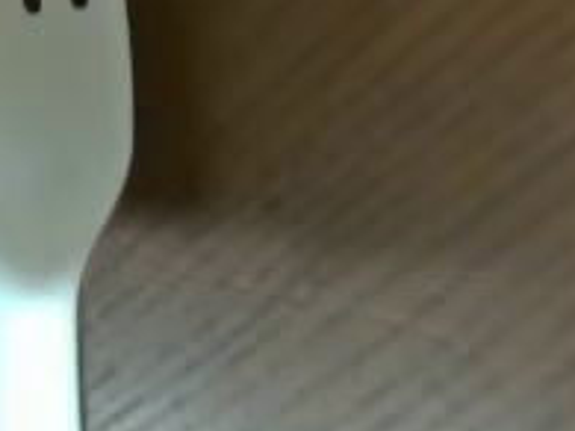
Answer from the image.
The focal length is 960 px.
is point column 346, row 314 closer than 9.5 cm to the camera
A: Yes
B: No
B
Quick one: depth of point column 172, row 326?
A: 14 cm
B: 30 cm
A
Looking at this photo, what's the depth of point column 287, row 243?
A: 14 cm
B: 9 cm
A
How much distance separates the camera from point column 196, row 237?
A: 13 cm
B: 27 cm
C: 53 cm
A
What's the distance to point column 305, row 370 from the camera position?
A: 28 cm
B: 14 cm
B
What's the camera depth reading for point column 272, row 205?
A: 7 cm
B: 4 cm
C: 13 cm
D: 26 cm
C
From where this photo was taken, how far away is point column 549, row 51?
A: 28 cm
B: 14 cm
B
